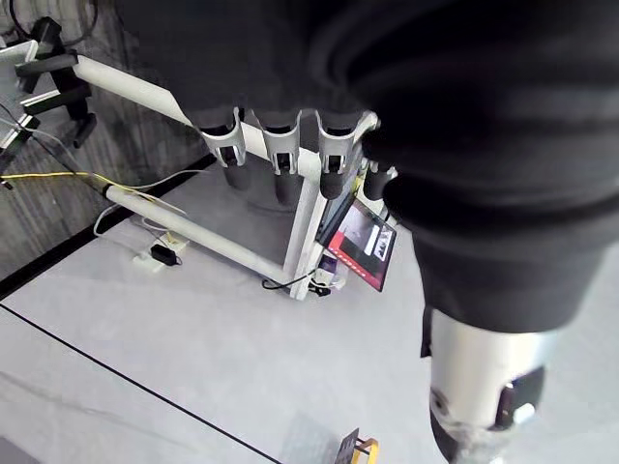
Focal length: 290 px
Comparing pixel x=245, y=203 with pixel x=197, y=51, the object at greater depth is pixel x=245, y=203.
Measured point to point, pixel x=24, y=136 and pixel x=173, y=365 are 593 millimeters apart.
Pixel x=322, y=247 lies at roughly 789 millimeters from the camera.
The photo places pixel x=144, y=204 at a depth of 882 millimeters.
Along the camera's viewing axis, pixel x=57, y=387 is 600 millimeters out.
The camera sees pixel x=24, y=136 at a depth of 605 millimeters.
